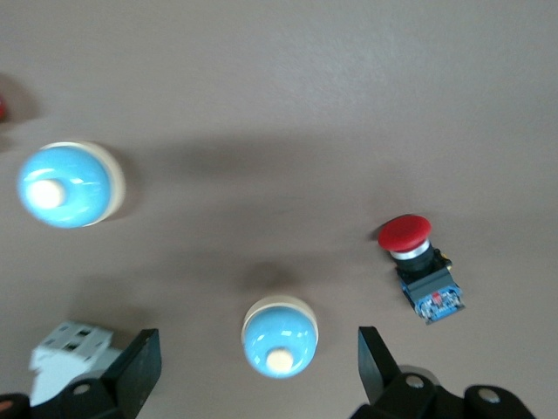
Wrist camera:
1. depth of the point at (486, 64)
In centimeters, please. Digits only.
22.7
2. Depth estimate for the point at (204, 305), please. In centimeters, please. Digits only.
28.5
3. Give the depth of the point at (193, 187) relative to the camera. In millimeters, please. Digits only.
256
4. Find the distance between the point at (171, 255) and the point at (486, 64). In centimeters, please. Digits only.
26.9
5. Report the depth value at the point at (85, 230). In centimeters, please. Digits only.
26.8
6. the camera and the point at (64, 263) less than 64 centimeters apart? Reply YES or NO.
YES.
